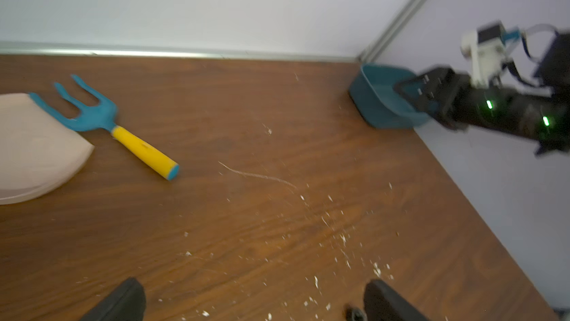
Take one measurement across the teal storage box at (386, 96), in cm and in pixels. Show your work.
Real size ≈ 18.8 cm
Opposite edges: (376, 64), (396, 128)
Size in pixels = sqrt((396 - 376)^2 + (128 - 64)^2) = 67 px
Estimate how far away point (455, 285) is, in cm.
40.7
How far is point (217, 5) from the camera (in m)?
0.459
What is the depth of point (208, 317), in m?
0.265
